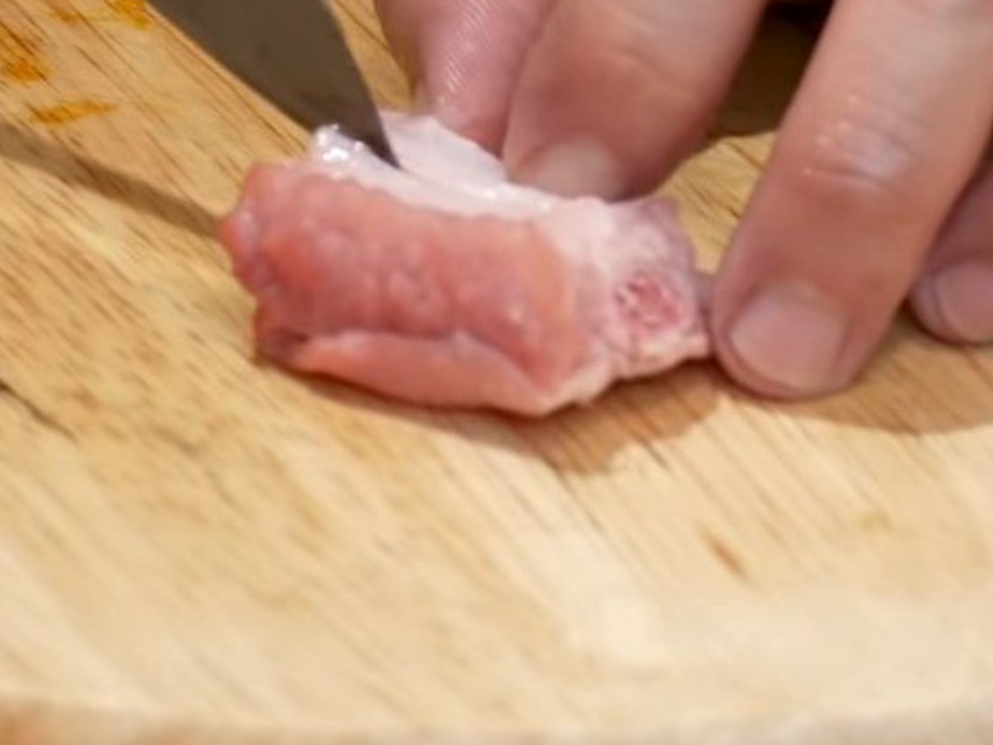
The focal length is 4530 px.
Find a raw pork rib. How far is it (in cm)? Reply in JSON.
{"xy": [458, 277], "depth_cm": 44.3}
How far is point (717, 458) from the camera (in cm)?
44.4
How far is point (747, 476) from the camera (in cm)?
44.2
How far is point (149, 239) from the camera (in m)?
0.467
